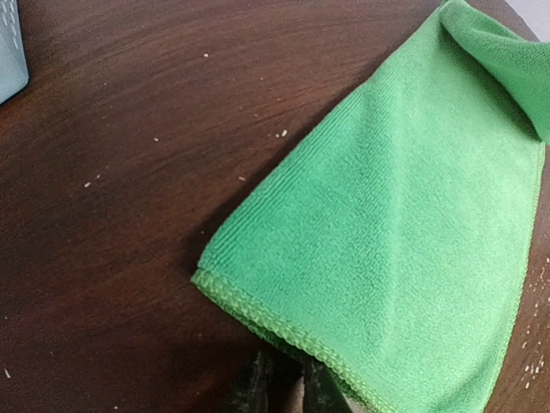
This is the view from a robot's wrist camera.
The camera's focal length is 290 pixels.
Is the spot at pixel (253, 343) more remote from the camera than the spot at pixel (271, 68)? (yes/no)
No.
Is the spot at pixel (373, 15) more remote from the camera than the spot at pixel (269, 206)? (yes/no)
Yes.
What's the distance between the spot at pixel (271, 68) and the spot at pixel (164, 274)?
Estimated: 10.8 cm.
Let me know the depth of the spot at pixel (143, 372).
Roughly 8.5 cm from the viewpoint.
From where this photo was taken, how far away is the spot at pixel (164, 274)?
Its depth is about 9.7 cm.
